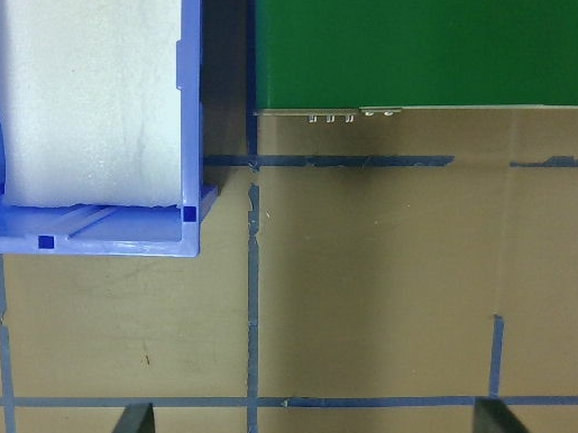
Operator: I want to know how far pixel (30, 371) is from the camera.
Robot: 20.0 inches.
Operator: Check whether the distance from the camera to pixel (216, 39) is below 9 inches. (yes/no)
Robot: No.
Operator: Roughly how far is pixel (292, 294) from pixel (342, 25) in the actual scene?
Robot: 9.7 inches.
